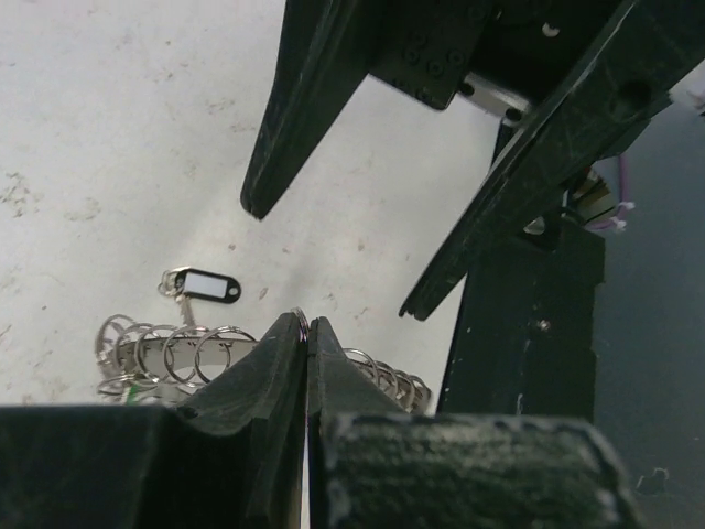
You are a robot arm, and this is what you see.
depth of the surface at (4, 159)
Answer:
0.338 meters
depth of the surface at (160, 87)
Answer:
0.412 meters
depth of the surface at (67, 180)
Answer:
0.347 meters
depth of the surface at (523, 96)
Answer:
0.168 meters
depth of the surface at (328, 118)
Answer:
0.164 meters
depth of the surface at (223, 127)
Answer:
0.416 meters
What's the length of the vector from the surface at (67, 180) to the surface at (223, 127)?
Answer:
0.135 meters
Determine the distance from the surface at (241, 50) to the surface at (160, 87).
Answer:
0.097 meters
